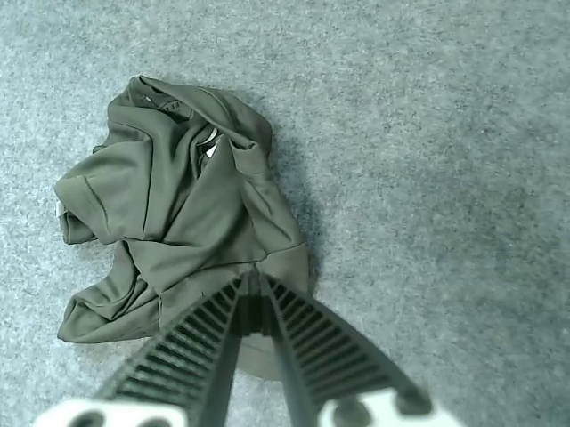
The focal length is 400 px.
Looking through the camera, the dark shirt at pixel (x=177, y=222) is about 29 centimeters away.
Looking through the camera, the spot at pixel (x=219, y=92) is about 30 centimeters away.
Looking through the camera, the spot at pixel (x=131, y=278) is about 30 centimeters away.
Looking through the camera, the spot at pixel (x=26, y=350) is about 33 centimeters away.
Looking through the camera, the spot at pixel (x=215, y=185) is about 29 centimeters away.
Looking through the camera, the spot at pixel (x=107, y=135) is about 35 centimeters away.
